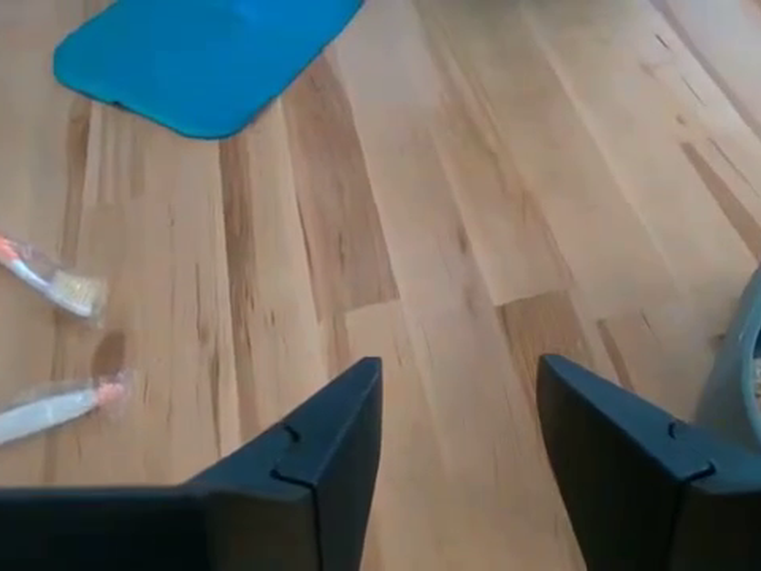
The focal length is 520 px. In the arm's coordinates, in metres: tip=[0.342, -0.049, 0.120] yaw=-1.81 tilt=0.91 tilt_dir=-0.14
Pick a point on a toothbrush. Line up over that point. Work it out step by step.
Toothbrush: pixel (40, 414)
Going straight down, the gripper lands at: (484, 486)
Error right in the picture ≈ -0.211 m
Error up in the picture ≈ 0.033 m
Picture right, in the arm's axes = (cos(yaw), sin(yaw)) = (cos(-1.81), sin(-1.81)) = (-0.237, -0.972)
Picture up, in the arm's axes = (-sin(yaw), cos(yaw)) = (0.972, -0.237)
Move = error right · picture right + error up · picture up = -0.211 · (-0.237, -0.972) + 0.033 · (0.972, -0.237) = (0.082, 0.197) m
New position = tip + move = (0.342, -0.049) + (0.082, 0.197) = (0.424, 0.148) m
Length of the move = √(0.082² + 0.197²) = 0.213 m
Lined up before moving (within 0.02 m)? 0.213 ≥ 0.02, so no
